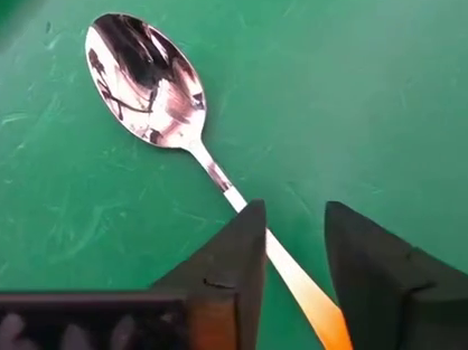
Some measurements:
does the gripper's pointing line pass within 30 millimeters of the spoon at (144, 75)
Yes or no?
no

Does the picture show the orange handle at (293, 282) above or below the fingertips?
below

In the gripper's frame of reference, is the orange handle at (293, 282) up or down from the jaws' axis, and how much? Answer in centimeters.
down: 3.1 centimeters

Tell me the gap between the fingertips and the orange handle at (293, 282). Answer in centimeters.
~3.2 centimeters

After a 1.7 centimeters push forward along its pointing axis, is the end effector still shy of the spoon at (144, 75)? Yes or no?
yes

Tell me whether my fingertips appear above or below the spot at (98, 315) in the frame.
above

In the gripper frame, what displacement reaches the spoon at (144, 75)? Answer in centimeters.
left: 5.3 centimeters, up: 3.7 centimeters, forward: 3.6 centimeters

